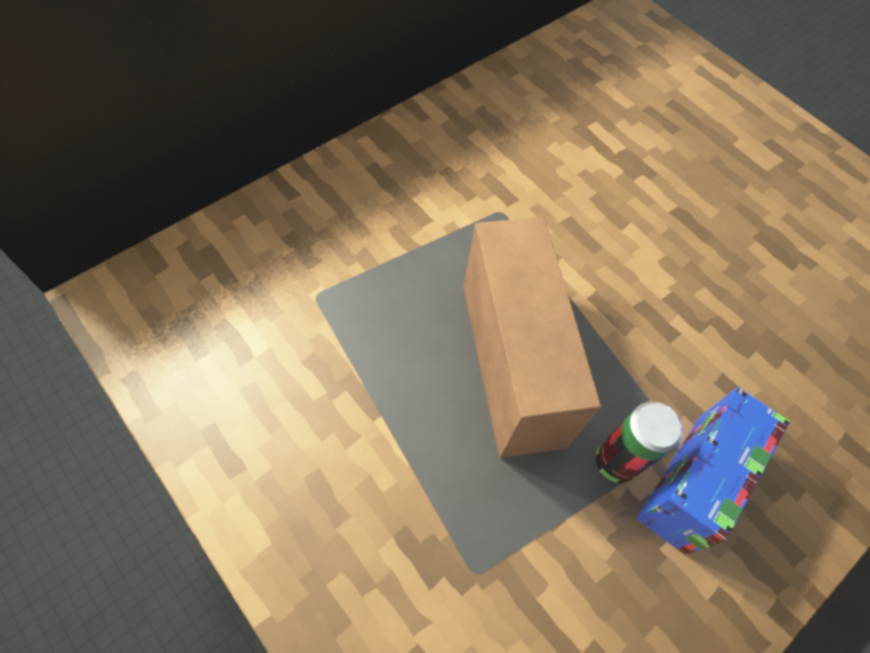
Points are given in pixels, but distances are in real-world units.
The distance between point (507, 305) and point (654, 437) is 19.9 cm.
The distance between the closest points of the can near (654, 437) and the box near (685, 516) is 2.5 cm.
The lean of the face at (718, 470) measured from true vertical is 90°.
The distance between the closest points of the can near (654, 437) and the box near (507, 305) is 3.4 cm.
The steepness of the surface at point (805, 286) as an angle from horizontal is 0°.
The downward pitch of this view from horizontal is 62°.
